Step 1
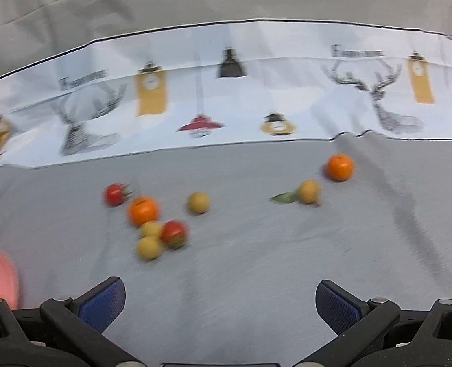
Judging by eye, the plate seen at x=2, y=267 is 29.5 cm from the camera.
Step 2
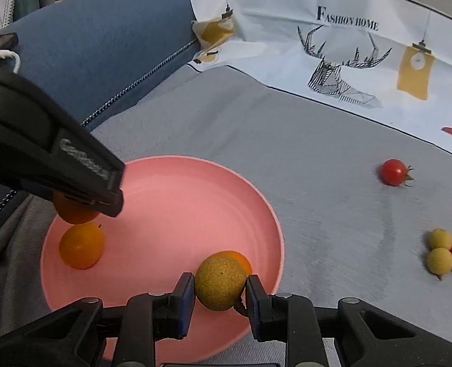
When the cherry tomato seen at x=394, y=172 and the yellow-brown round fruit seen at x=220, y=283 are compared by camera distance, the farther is the cherry tomato.
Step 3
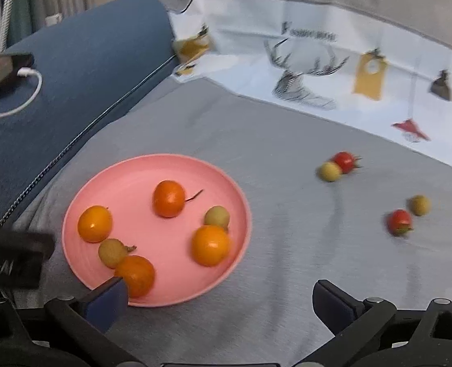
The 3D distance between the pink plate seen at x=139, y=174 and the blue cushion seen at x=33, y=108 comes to 15.6 cm.
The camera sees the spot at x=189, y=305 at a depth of 26.4 cm.
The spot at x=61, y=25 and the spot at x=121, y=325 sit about 46.4 cm from each other.
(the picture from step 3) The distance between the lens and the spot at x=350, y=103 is 54.3 cm.
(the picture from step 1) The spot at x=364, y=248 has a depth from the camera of 31.5 cm.
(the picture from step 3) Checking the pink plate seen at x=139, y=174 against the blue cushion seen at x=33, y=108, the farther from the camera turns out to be the pink plate.
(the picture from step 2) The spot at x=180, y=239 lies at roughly 25.6 cm from the camera.
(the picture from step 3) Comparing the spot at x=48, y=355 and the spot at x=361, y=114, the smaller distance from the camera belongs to the spot at x=48, y=355.
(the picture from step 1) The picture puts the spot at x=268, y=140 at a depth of 49.9 cm.
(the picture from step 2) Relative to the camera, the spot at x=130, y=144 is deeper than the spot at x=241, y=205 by 5.6 cm.
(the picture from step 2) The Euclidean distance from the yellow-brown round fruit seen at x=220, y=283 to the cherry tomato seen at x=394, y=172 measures 24.8 cm.
